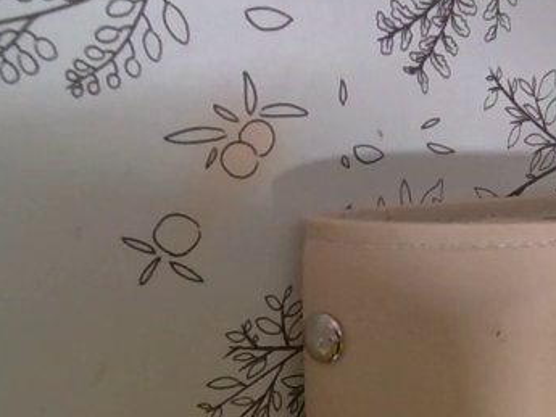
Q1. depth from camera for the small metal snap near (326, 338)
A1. In this image, the depth of the small metal snap near (326, 338) is roughly 8.3 cm.

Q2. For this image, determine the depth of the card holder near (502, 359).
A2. Along the camera's viewing axis, the card holder near (502, 359) is 8.6 cm out.

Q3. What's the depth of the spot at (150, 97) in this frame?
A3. Measured from the camera, the spot at (150, 97) is 8.0 cm away.

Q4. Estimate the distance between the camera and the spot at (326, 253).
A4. Seen from the camera, the spot at (326, 253) lies at a depth of 8.3 cm.

